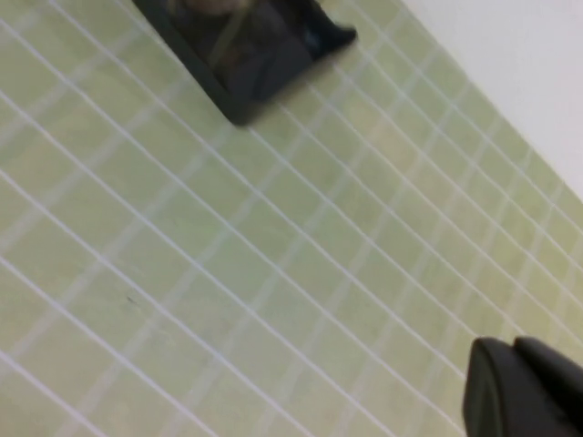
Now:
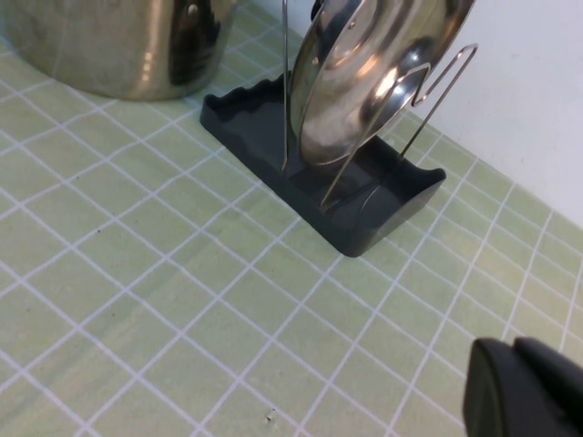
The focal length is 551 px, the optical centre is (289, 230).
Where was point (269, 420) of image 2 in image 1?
[131, 301]
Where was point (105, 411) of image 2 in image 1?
out of view
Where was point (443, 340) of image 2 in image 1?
[320, 222]
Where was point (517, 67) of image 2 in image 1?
out of view
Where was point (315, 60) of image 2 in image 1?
out of view
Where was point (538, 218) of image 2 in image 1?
[452, 90]
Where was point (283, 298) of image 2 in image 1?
[160, 172]
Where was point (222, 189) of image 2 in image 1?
[101, 32]
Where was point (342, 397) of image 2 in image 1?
[208, 278]
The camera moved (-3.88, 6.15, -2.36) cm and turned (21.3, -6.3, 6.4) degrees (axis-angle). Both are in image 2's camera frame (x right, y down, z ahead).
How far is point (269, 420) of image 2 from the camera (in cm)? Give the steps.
In image 1: (131, 301)
Lens distortion: small
With the camera's turn undone = (131, 301) rotated by (-21.3, 6.3, -6.4) degrees = (201, 542)
Shift in y = 542 - 420 = 122 px
Pixels from centre = 542 - 230 = 312 px
Depth = (focal length * move down - pixels from centre * move ahead) / shift = (551 * 6.15 - 312 * (-2.36)) / 122 = (3388.65 - (-736.32)) / 122 = 4124.97 / 122 = 33.8 cm
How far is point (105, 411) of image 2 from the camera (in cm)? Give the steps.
In image 1: out of view, so can't triangulate
Estimated depth ≈ 30.9 cm
